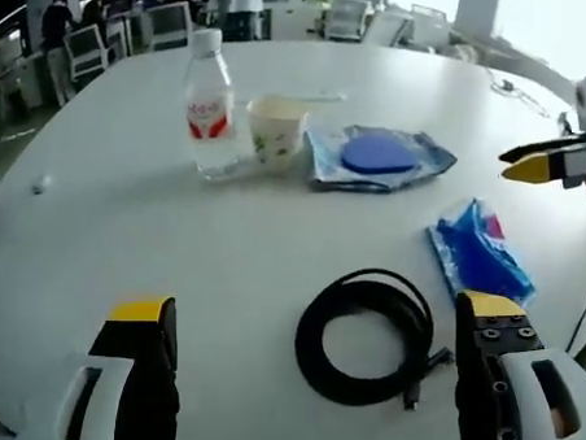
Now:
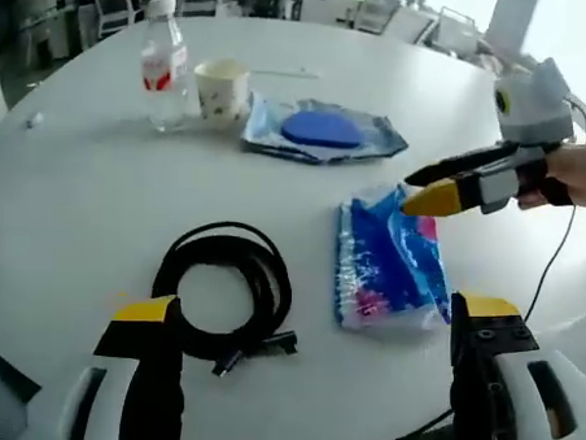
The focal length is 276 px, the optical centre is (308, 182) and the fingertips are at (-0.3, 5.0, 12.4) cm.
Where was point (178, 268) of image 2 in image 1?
[317, 325]
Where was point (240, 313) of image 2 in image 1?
[393, 356]
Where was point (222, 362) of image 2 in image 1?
[409, 396]
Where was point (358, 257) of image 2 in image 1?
[462, 272]
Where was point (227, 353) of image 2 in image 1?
[409, 390]
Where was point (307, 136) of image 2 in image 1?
[371, 165]
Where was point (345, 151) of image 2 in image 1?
[406, 174]
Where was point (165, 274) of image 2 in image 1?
[304, 334]
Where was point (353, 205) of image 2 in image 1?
[440, 226]
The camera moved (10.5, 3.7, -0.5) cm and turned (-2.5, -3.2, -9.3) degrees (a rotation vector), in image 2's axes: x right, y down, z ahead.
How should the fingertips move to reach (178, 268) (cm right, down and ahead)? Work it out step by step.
Match in image 1: (317, 325)
Lens distortion: too large to triangulate
Estimated depth ~ 20.0 cm
Right of the camera ~ -10.6 cm
Down from the camera ~ 7.0 cm
From the fingertips = (right, down, depth) - fingertips = (-10.6, 7.0, 20.0) - (-0.3, 5.0, 12.4) = (-10.3, 2.0, 7.6) cm
Would closing now pinch that exact spot? no
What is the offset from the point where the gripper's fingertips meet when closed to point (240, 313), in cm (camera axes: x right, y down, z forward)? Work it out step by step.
Match in image 1: (393, 356)
Lens distortion: too large to triangulate
Estimated depth ~ 19.0 cm
Right of the camera ~ -5.2 cm
Down from the camera ~ 10.0 cm
From the fingertips = (right, down, depth) - fingertips = (-5.2, 10.0, 19.0) - (-0.3, 5.0, 12.4) = (-4.9, 5.0, 6.6) cm
Would closing now pinch that exact spot? no
